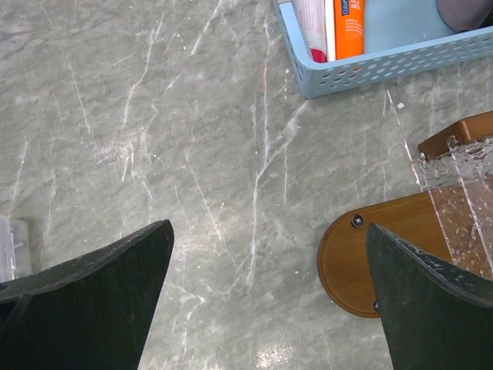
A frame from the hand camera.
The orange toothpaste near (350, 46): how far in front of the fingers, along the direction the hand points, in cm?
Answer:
24.7
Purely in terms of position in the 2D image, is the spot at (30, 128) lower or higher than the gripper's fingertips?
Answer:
higher
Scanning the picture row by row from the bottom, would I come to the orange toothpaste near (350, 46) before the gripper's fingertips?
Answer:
no
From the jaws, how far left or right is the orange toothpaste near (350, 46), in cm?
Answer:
7.3 to the right
